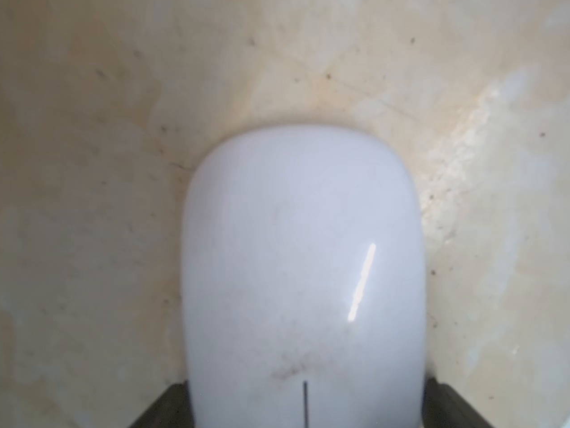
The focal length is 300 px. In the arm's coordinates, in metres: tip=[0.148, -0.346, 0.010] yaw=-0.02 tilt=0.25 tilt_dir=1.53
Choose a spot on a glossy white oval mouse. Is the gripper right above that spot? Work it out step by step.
Glossy white oval mouse: at (312, 347)
Spot straight below the gripper: (298, 388)
Gap right in the image ≈ 0.003 m
Gap up in the image ≈ 0.027 m
Image right, in the arm's axes = (cos(yaw), sin(yaw)) = (cos(-0.02), sin(-0.02)) = (1.000, -0.020)
Image up, in the arm's axes = (-sin(yaw), cos(yaw)) = (0.020, 1.000)
Move = gap right · image right + gap up · image up = 0.003 · (1.000, -0.020) + 0.027 · (0.020, 1.000) = (0.004, 0.027) m
Target = tip + move = (0.148, -0.346) + (0.004, 0.027) = (0.152, -0.319) m
Distance to move = √(0.004² + 0.027²) = 0.027 m
Lined up (within 0.02 m)? 0.027 ≥ 0.02, so no
